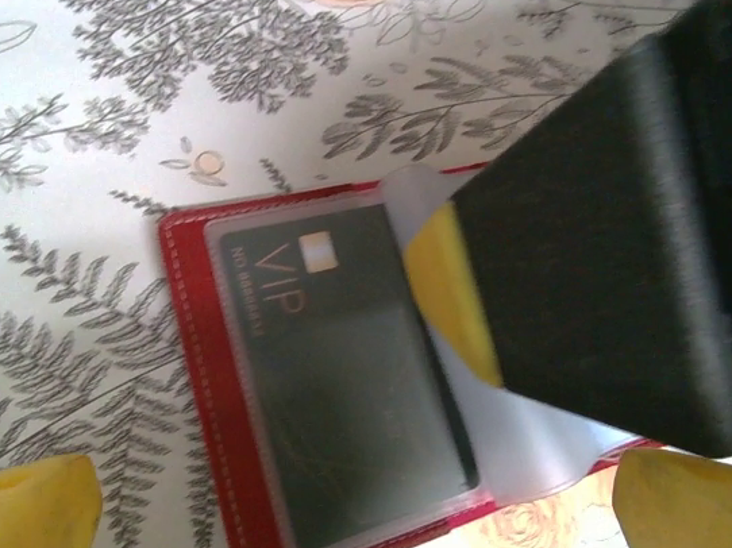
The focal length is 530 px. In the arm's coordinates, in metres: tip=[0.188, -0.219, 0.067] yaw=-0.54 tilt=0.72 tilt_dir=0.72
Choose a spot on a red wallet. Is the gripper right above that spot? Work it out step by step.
Red wallet: at (196, 363)
Where the gripper would land: (311, 453)
Offset right in the picture ≈ -0.030 m
Offset up in the picture ≈ 0.023 m
Picture right, in the arm's axes = (cos(yaw), sin(yaw)) = (cos(-0.54), sin(-0.54)) = (0.858, -0.514)
Picture up, in the arm's axes = (-sin(yaw), cos(yaw)) = (0.514, 0.858)
Move = offset right × picture right + offset up × picture up = -0.030 × (0.858, -0.514) + 0.023 × (0.514, 0.858) = (-0.014, 0.035) m
New position = tip + move = (0.188, -0.219) + (-0.014, 0.035) = (0.174, -0.184) m
Distance to move = √((-0.014)² + 0.035²) = 0.038 m
Lined up (within 0.02 m)? 0.038 ≥ 0.02, so no
